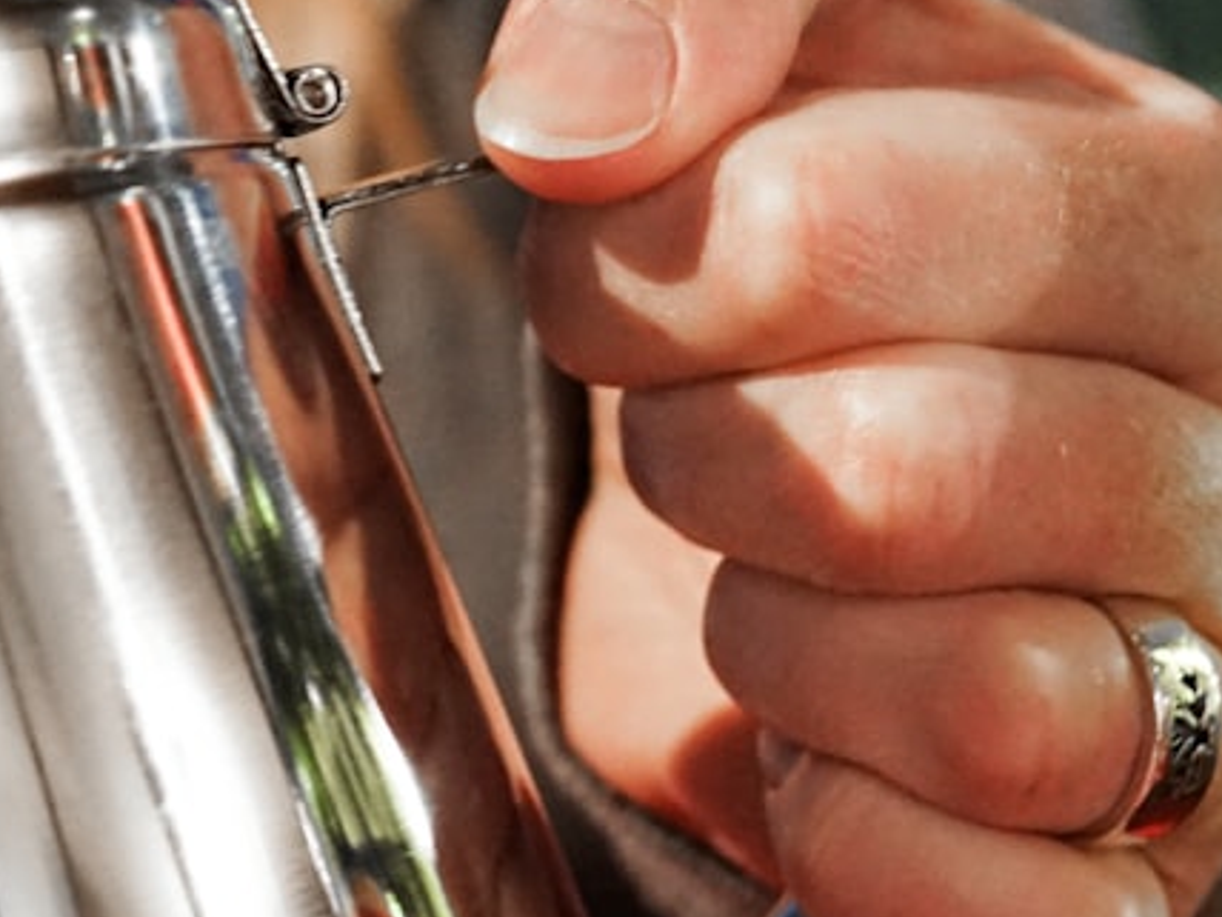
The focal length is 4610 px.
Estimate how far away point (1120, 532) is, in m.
0.410
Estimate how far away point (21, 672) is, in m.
0.299
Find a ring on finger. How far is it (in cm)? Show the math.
Pixel: (1166, 724)
Edges: (1157, 838), (1174, 612)
Size in the image = sqrt((1174 - 1157)**2 + (838 - 612)**2) = 227 px
Physical size ~ 2.0 cm
Depth = focal length * physical size / size in the image = 4610 * 2.0 / 227 = 40.6 cm
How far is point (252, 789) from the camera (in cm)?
30.9
